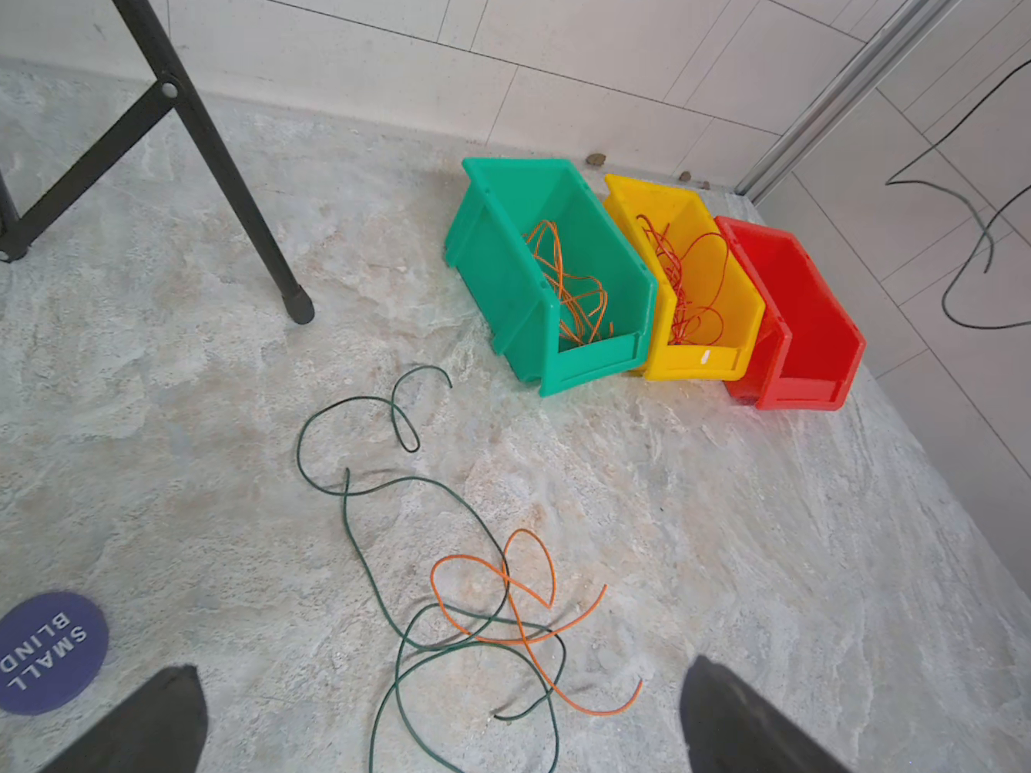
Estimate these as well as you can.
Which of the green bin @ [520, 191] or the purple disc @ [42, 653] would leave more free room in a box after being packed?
the purple disc
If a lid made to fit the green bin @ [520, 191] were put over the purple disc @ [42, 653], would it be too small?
no
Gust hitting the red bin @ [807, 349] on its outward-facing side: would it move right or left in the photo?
left
